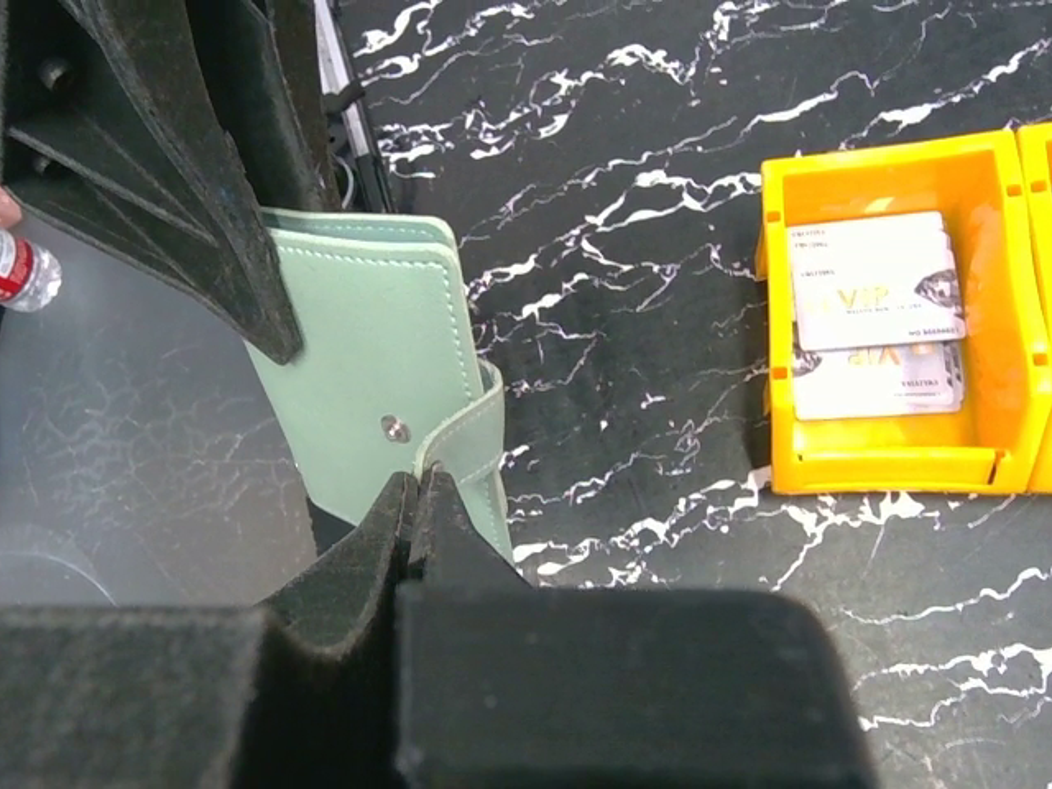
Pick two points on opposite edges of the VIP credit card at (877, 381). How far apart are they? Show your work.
Physical size ≈ 4.0 cm
Edges: (877, 348), (879, 415)
Size in pixels = sqrt((879 - 877)^2 + (415 - 348)^2) = 67 px
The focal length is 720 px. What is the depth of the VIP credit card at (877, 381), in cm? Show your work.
Depth = focal length * physical size / size in pixels = 720 * 4.0 / 67 = 43.0 cm
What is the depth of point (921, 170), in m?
0.38
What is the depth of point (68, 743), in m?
0.03
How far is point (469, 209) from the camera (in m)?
0.54
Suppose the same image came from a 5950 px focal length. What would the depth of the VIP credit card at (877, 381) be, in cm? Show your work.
Depth = focal length * physical size / size in pixels = 5950 * 4.0 / 67 = 355.2 cm
